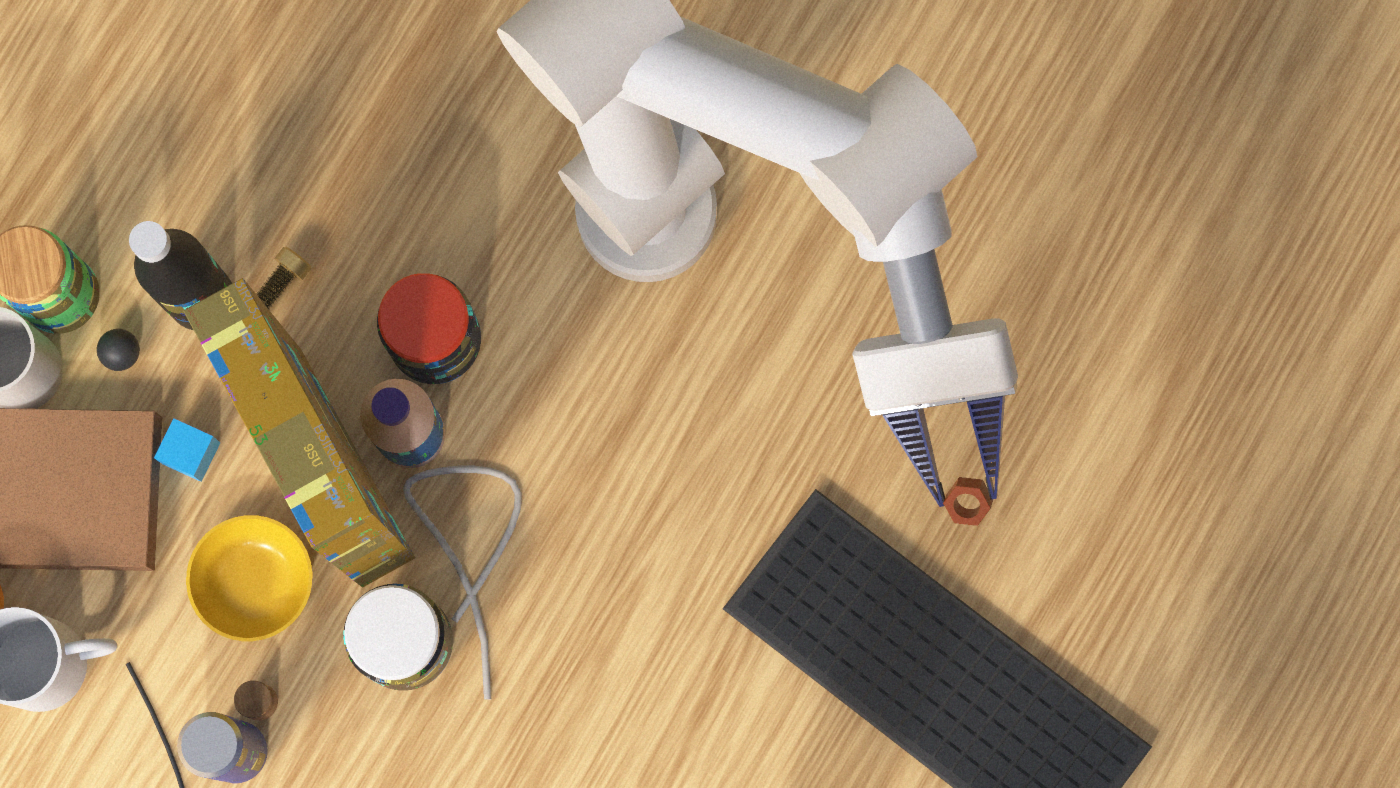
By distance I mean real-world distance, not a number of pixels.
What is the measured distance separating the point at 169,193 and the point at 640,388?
450mm

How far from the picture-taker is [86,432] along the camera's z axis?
2502mm

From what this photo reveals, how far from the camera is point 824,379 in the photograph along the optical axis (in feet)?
8.328

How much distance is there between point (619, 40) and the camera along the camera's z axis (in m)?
2.077

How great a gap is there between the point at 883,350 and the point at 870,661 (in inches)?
14.38

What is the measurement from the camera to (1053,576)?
2.507 m

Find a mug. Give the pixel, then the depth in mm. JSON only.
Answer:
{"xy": [42, 660], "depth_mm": 2503}

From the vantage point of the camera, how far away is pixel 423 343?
244.2 cm

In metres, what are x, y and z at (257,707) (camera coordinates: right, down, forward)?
(-0.372, 0.263, 2.461)

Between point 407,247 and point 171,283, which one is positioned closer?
point 171,283

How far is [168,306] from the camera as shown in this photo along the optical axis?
2.449 m

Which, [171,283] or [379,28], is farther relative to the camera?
[379,28]

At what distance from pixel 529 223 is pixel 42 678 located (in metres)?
0.572

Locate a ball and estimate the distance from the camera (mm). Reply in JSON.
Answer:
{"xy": [118, 349], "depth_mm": 2514}

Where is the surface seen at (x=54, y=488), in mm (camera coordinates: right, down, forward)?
(-550, 80, 2495)

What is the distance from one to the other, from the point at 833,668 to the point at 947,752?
119mm

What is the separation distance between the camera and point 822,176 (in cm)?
214.3

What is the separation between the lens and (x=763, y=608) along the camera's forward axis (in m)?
2.492
